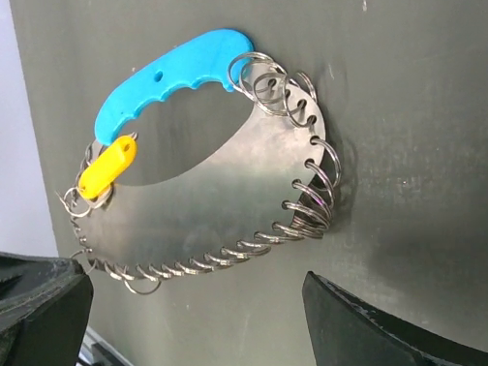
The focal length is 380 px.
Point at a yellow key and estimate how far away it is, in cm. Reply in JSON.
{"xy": [113, 162], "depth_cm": 22.2}
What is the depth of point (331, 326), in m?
0.119
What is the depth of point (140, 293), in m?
0.362
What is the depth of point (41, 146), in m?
0.610
